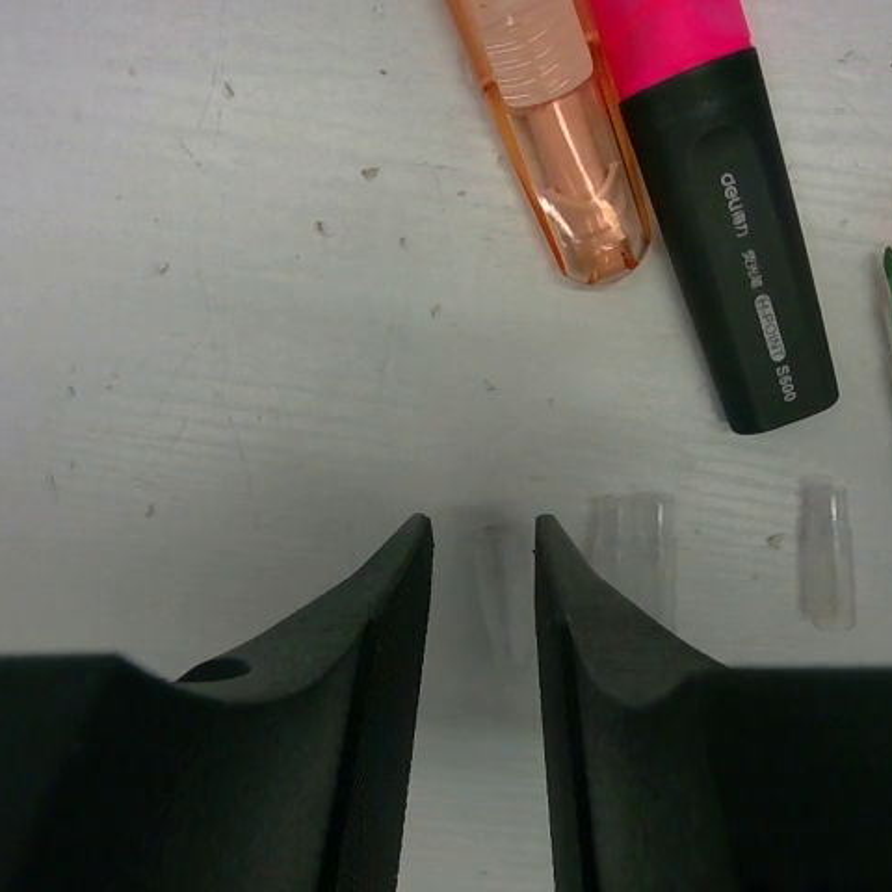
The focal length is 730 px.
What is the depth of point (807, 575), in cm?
17.0
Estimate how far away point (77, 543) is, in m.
0.170
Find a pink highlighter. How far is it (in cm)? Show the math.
Position in the image: (681, 56)
Edge pixels: (660, 221), (788, 182)
Size in the image = sqrt((788 - 660)**2 + (221 - 182)**2) = 134 px
Actual size ~ 2.6 cm
Depth = focal length * actual size / size in the image = 730 * 2.6 / 134 = 14.2 cm
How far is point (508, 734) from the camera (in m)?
0.179
